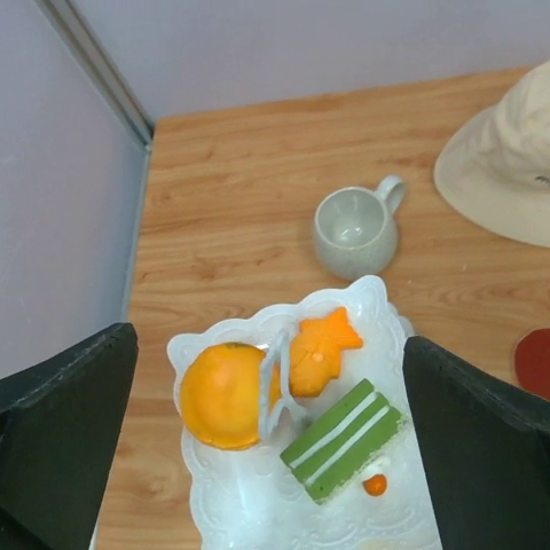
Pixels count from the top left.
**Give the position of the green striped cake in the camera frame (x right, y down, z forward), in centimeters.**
(3.7, 8.2, 25.6)

